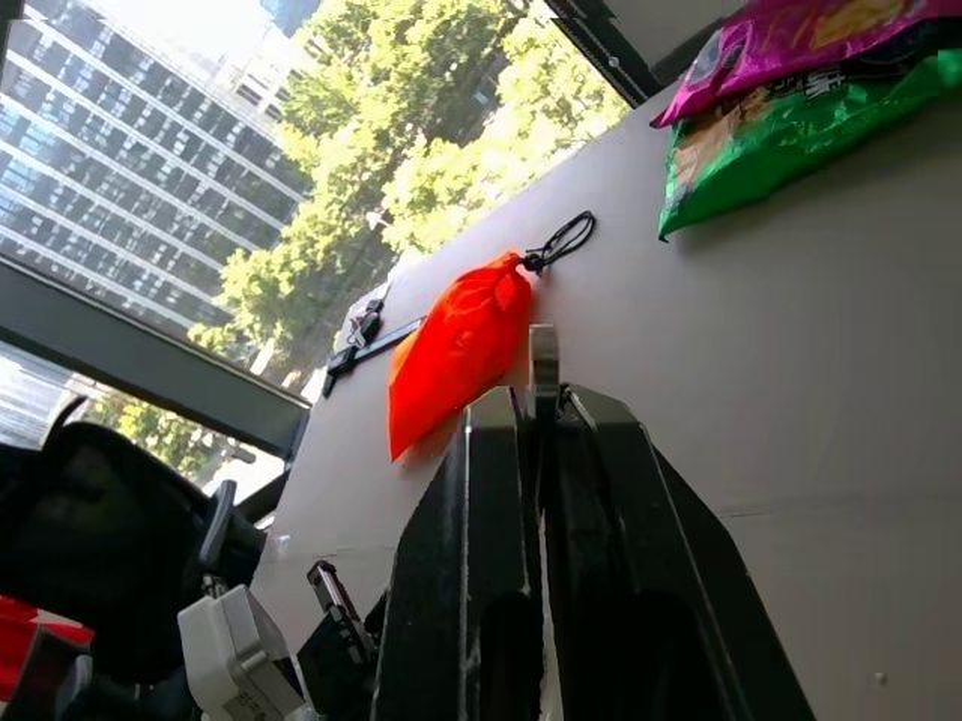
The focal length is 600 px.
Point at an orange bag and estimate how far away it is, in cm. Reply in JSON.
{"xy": [459, 353], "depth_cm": 49.8}
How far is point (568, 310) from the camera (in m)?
0.482
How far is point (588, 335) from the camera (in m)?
0.447
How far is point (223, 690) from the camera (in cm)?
21.1
